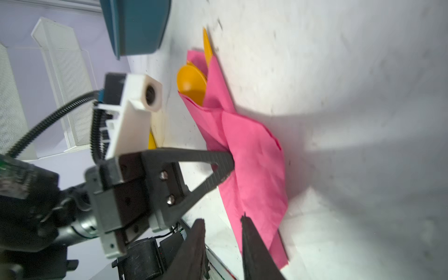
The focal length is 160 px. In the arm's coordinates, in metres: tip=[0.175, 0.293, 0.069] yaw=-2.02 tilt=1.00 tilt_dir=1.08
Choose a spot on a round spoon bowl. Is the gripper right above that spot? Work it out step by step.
Round spoon bowl: at (191, 85)
Spot straight below the gripper: (266, 196)
Error right in the picture ≈ -0.100 m
Error up in the picture ≈ 0.062 m
Picture right, in the arm's axes = (cos(yaw), sin(yaw)) = (cos(-2.02), sin(-2.02)) = (-0.434, -0.901)
Picture up, in the arm's axes = (-sin(yaw), cos(yaw)) = (0.901, -0.434)
Move = error right × picture right + error up × picture up = -0.100 × (-0.434, -0.901) + 0.062 × (0.901, -0.434) = (0.099, 0.063) m
Target = tip + move = (0.175, 0.293) + (0.099, 0.063) = (0.274, 0.356) m
Length of the move = √(0.099² + 0.063²) = 0.117 m
Lined up (within 0.02 m)? 0.117 ≥ 0.02, so no
